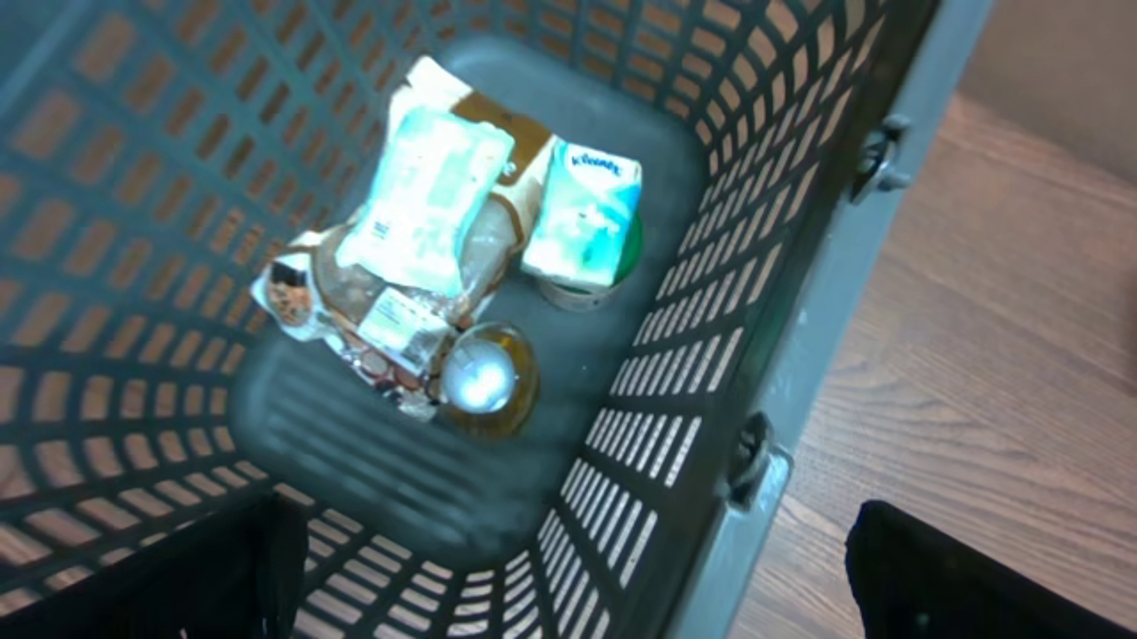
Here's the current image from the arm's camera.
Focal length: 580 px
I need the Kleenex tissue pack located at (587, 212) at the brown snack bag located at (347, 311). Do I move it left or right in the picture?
Left.
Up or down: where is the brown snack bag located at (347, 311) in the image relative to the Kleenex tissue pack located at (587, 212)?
Down.
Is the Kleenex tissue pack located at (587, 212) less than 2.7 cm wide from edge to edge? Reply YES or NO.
NO.
